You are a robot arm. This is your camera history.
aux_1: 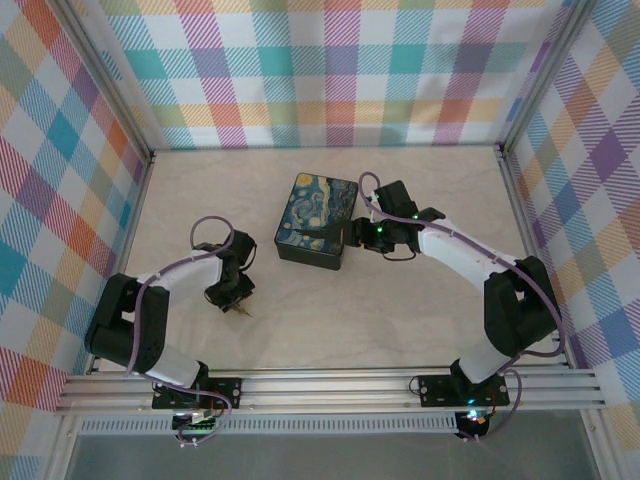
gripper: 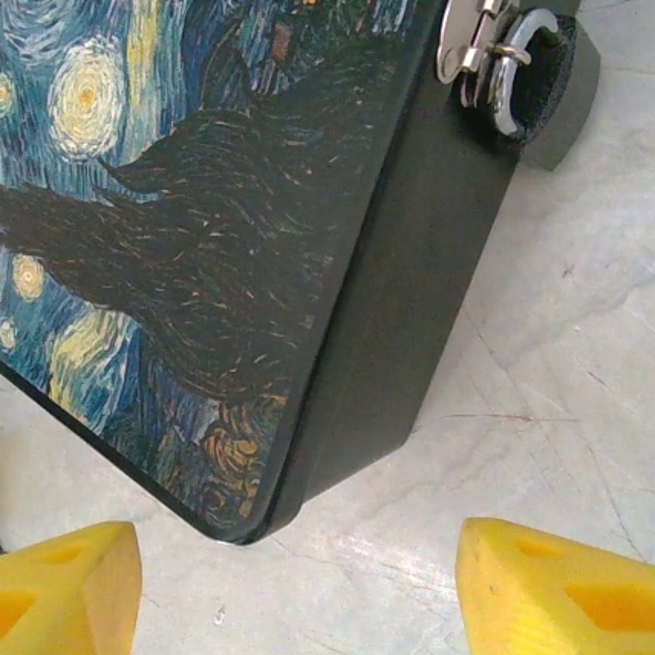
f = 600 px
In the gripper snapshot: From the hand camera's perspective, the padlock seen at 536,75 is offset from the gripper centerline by 6 cm up.
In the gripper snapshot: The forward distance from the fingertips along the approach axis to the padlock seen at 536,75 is 8 cm.
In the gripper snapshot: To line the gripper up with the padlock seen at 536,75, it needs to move 6 cm right.
